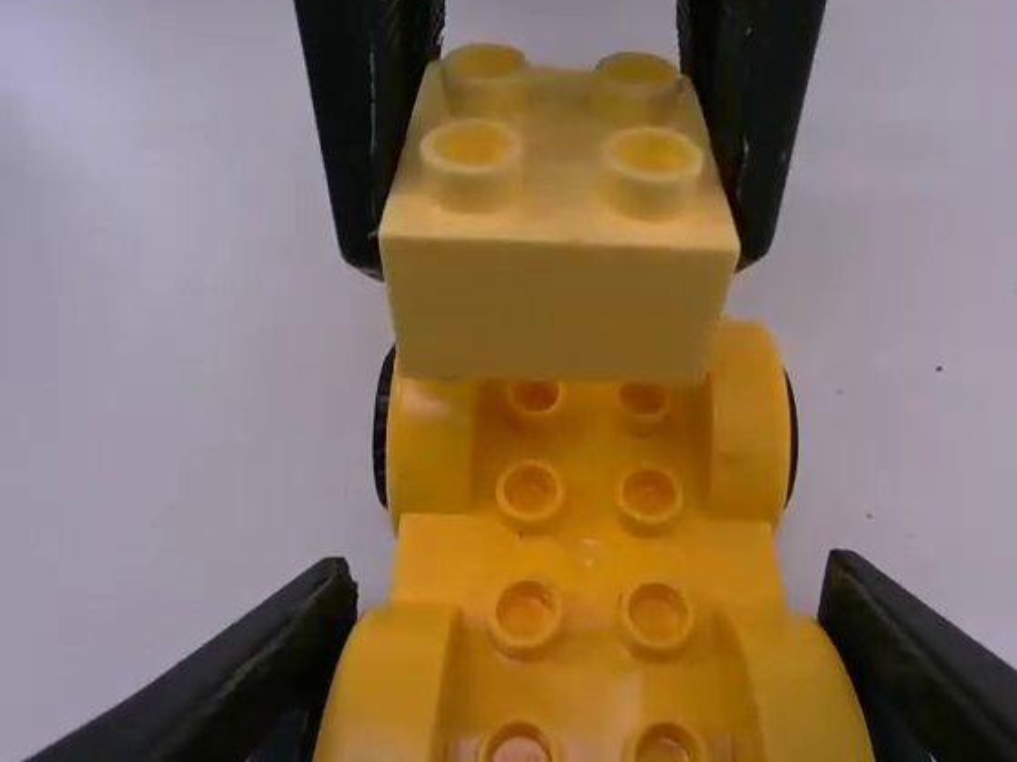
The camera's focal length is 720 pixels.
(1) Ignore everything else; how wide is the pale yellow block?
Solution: 0.034 m.
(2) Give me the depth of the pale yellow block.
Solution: 0.075 m.
